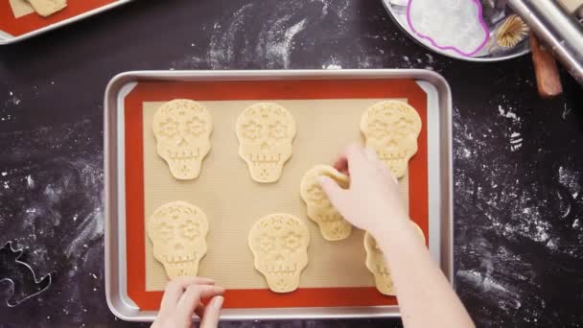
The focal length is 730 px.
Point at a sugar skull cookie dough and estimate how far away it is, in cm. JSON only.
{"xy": [182, 136], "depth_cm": 95.3}
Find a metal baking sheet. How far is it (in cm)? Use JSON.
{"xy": [435, 179], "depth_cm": 96.7}
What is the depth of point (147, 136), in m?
0.962
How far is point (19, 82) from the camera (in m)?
0.975
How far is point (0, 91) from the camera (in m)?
0.975
